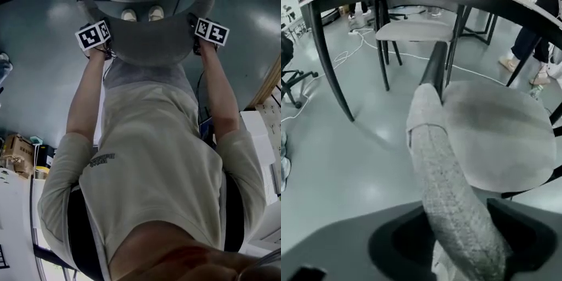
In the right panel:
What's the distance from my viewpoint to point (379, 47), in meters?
0.68

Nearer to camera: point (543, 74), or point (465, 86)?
point (465, 86)

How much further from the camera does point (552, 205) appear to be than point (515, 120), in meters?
0.19

